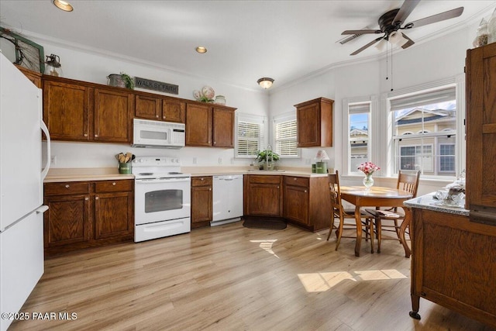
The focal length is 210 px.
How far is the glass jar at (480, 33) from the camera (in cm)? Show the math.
Edges: (484, 18), (475, 47)
Actual size ≈ 19.4 cm
Size in pixels = sqrt((484 - 475)^2 + (47 - 18)^2) = 30 px
Depth = focal length * actual size / size in pixels = 210 * 19.4 / 30 = 135.8 cm
